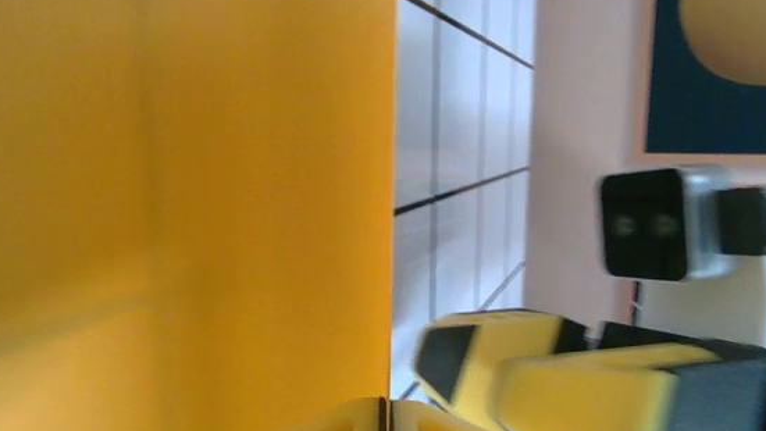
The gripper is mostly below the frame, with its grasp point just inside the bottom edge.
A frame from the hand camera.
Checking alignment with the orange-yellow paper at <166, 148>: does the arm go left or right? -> left
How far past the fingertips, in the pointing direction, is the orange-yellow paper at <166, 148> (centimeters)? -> 5.8
